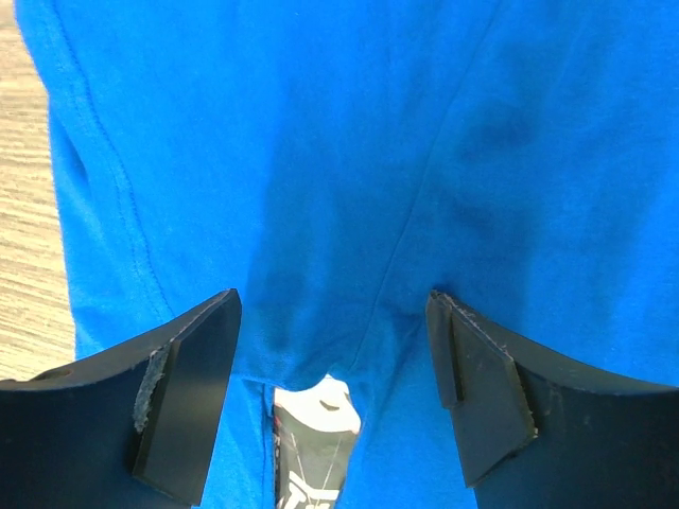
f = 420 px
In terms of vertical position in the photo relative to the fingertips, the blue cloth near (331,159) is further up.
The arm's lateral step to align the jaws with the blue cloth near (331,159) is 0.1 centimetres to the left.
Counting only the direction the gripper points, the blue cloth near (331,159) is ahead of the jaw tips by 4.3 centimetres.
